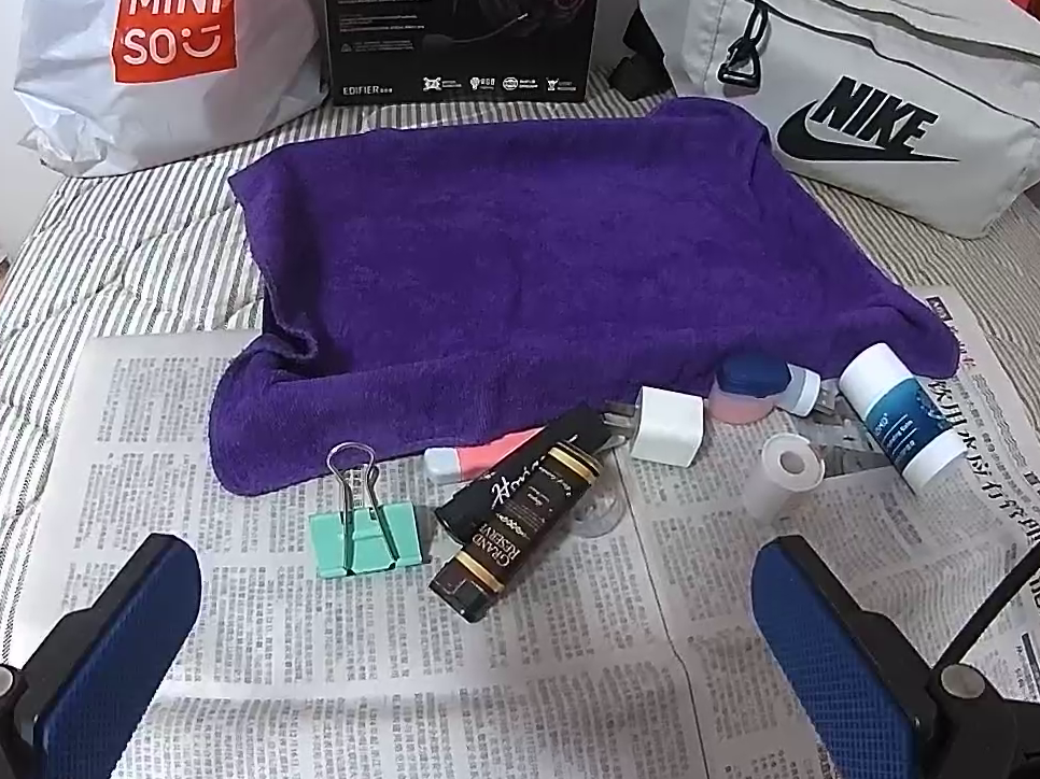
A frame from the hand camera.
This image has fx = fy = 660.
If columns are counted from the image's left edge, is the binder clip's column number minus the charger's negative or positive?
=> Negative
If the charger is dragged toward the binder clip, which side of the charger leads, left or right?
=> Left
Which image half, right or left, should the arm drop a lid in so it shares a side with the bottle located at (896, 412)?
=> Right
